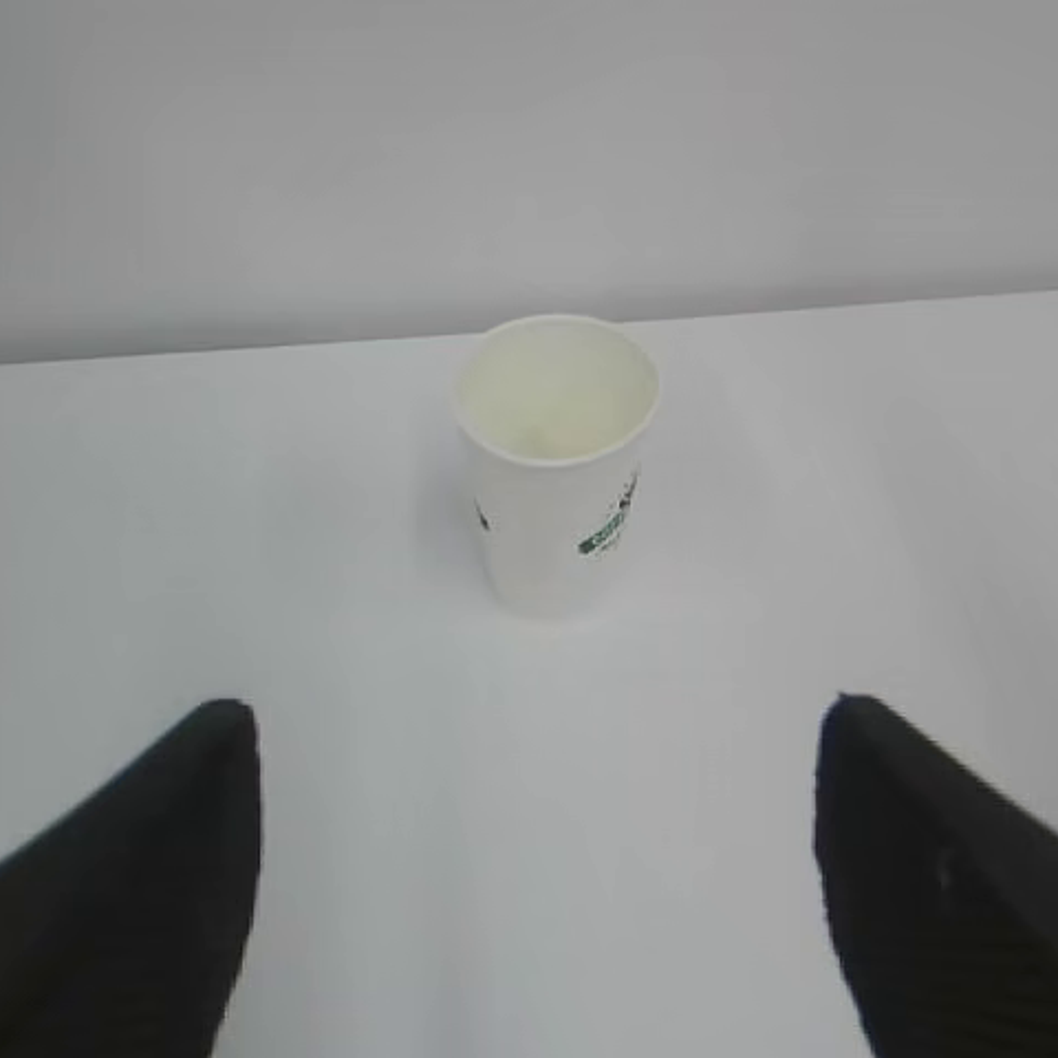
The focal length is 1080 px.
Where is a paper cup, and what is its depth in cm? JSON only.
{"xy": [558, 391], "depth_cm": 47.6}
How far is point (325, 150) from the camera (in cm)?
56.4
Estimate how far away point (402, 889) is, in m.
0.404
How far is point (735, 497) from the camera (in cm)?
54.4
